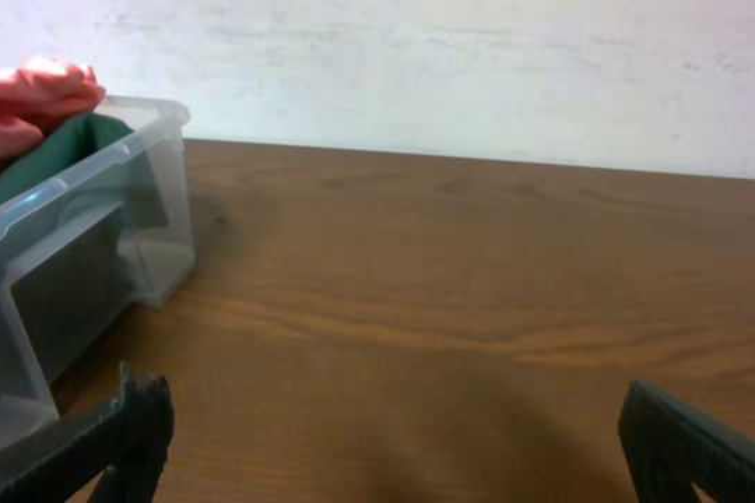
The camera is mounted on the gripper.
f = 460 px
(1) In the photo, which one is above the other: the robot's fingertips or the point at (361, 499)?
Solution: the robot's fingertips
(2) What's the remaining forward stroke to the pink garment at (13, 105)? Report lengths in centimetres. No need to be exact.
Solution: ~22 cm
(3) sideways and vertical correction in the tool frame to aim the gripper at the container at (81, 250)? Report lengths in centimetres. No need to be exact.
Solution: left: 20 cm; down: 5 cm
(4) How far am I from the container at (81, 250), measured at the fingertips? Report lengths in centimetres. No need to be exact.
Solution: ~27 cm
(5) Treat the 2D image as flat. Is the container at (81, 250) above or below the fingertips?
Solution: above
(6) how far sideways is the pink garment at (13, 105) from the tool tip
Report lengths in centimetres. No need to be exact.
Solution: left: 24 cm
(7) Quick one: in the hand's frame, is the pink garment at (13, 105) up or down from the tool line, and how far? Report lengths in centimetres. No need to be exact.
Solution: up: 4 cm
